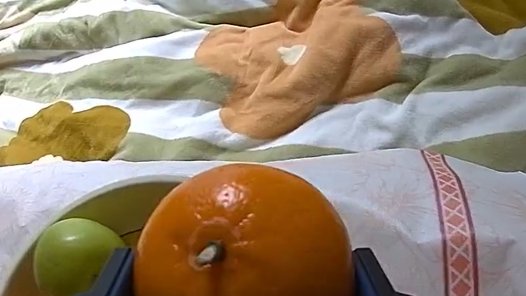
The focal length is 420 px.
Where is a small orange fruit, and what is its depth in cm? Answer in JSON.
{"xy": [245, 286], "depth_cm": 8.8}
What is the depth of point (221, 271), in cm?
9.0
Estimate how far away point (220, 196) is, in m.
0.100
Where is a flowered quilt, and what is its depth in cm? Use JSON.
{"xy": [369, 1], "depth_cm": 52.6}
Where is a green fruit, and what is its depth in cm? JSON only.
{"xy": [71, 252], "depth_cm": 18.7}
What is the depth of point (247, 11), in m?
0.615
